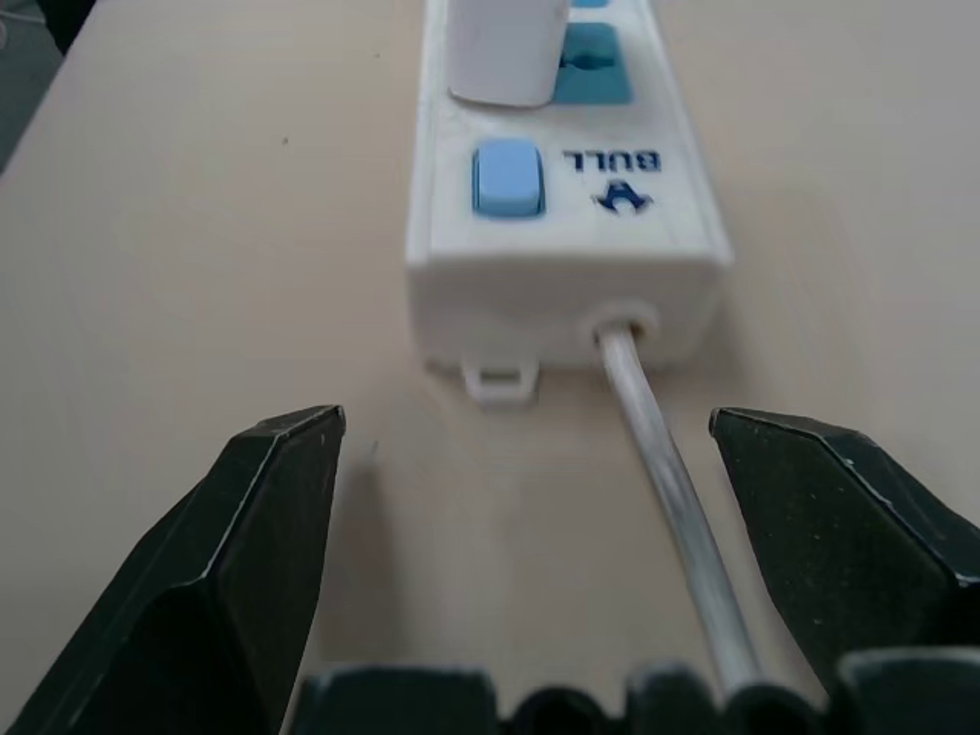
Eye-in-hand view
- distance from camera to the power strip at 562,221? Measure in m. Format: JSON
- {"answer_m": 0.105}
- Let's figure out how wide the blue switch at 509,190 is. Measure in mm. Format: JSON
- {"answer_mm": 12}
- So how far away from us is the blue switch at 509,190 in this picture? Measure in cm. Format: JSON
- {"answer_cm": 10.5}
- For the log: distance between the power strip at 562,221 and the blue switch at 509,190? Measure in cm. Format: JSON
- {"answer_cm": 1.1}
